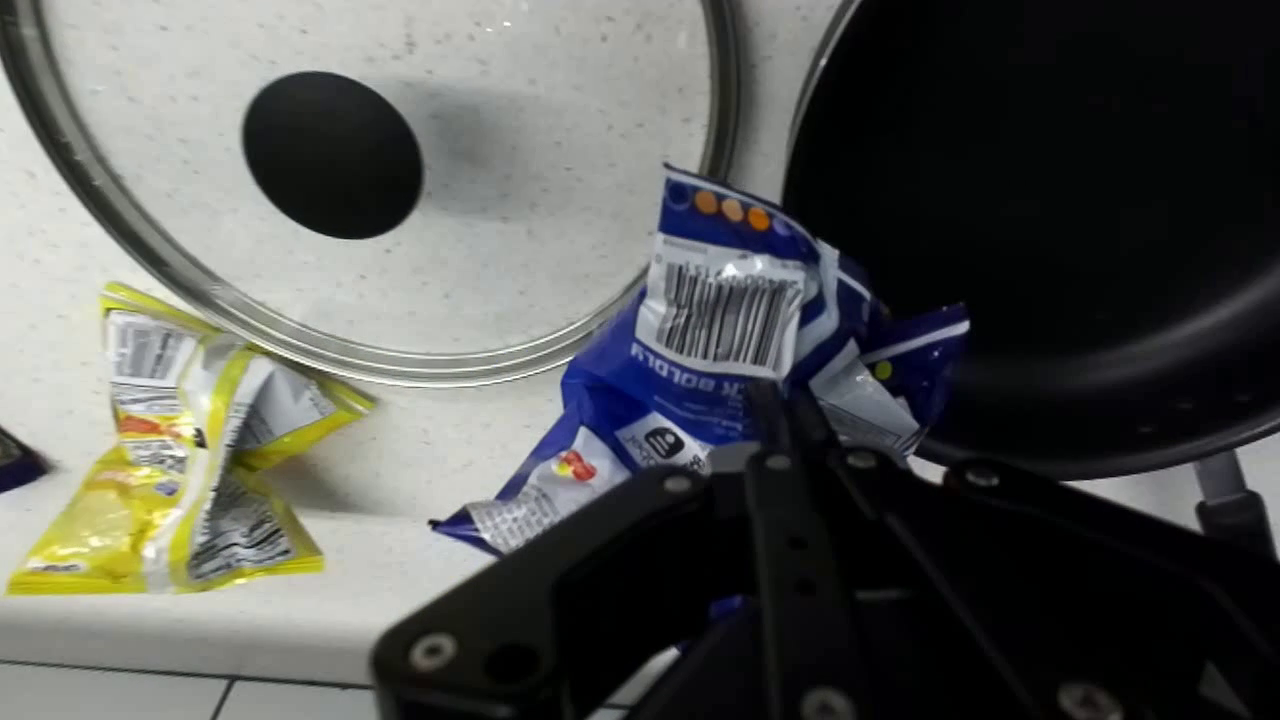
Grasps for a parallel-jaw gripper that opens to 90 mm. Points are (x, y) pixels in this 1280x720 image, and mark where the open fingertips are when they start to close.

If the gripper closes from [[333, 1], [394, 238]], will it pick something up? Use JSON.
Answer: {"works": true}

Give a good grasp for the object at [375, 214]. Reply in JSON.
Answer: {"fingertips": [[267, 43], [446, 210]]}

